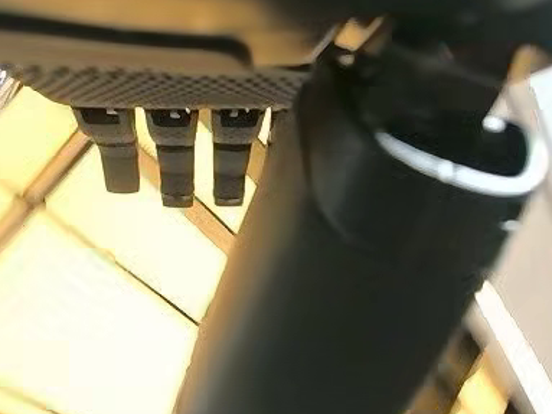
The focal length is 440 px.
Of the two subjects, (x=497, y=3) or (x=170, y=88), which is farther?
(x=170, y=88)

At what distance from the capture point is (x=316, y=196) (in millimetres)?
57

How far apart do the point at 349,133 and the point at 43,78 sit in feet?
0.157

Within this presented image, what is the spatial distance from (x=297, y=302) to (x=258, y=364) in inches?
0.51

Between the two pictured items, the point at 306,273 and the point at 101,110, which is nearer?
the point at 306,273

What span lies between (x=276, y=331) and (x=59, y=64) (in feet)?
0.160

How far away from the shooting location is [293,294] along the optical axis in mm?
61

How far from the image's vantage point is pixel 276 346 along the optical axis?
6.3cm

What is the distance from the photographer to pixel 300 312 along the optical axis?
6.1 centimetres

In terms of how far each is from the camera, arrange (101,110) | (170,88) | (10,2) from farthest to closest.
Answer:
1. (101,110)
2. (170,88)
3. (10,2)

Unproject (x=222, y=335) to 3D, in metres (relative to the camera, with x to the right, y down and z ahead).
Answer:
(-0.009, 0.021, 0.069)

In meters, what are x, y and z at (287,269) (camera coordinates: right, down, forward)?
(0.001, 0.009, 0.060)

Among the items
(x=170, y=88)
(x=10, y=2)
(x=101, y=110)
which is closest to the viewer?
(x=10, y=2)

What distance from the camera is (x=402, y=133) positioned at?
5.3cm

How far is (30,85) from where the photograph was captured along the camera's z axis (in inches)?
2.74

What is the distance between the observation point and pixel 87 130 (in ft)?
0.386

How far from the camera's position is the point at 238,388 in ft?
0.223

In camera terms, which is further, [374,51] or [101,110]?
[101,110]

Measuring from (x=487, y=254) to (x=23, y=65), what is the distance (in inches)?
2.64

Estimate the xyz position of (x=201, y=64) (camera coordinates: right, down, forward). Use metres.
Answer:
(-0.010, -0.019, 0.059)

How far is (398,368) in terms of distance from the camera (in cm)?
6.3
